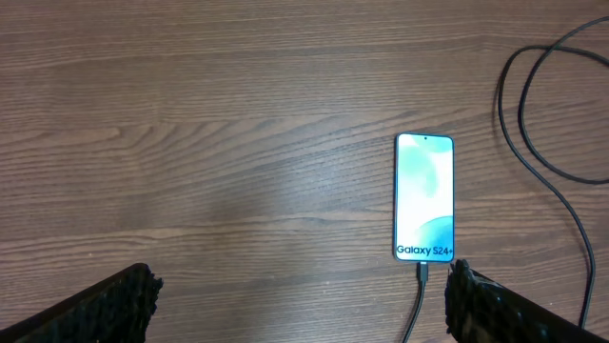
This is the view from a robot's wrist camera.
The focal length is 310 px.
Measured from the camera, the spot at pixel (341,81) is forty centimetres away.
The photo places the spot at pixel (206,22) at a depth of forty centimetres.
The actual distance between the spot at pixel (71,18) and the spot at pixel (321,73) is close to thirty-two centimetres.
